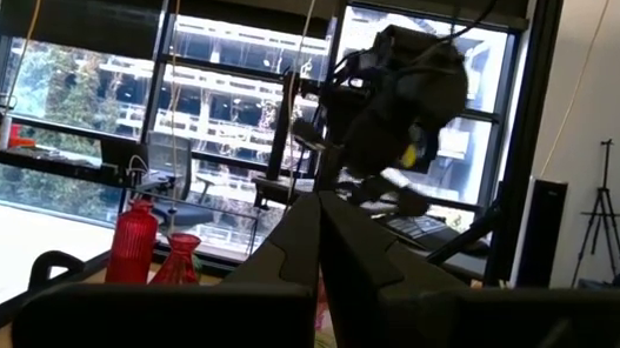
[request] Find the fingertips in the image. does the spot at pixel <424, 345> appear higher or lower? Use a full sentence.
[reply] The spot at pixel <424, 345> is lower in the image.
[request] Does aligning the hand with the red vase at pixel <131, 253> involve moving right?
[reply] no
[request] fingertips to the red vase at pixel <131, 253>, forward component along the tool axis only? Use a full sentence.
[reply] Along the gripper's pointing direction, the red vase at pixel <131, 253> lies ahead of the fingertips by 10.0 inches.
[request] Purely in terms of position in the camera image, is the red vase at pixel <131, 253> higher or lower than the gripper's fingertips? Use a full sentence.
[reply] The red vase at pixel <131, 253> is lower in the camera image.
